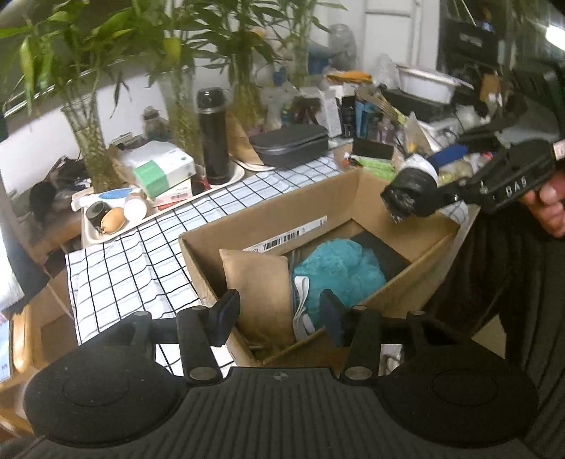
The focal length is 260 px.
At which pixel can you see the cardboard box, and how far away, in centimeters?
(235, 231), 28.4 centimeters

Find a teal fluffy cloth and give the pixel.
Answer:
(338,272)

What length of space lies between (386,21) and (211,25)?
100.4 cm

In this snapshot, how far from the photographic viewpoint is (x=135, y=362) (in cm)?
5.8

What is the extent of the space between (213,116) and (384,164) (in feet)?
1.484

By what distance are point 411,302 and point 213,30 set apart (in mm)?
810

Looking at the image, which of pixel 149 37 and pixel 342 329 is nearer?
pixel 342 329

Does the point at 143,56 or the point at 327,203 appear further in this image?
the point at 143,56

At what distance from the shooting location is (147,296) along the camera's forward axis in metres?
0.387

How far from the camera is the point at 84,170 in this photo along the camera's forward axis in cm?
71.3

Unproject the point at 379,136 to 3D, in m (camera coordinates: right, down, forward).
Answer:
(0.313, -0.312, 0.745)

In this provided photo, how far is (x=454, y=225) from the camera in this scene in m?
0.252

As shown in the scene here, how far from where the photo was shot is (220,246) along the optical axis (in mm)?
282

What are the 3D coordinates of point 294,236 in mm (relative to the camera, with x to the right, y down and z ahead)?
(18, 1, 335)

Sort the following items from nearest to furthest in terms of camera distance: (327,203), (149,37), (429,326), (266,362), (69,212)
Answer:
(429,326)
(266,362)
(327,203)
(149,37)
(69,212)

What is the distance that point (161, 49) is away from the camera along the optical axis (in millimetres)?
500

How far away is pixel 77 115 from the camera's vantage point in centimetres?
43.6

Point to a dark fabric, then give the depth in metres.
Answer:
[381, 254], 0.343 metres

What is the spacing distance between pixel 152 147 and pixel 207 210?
0.297m

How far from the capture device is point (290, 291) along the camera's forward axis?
303mm

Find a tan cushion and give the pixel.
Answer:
(257, 286)
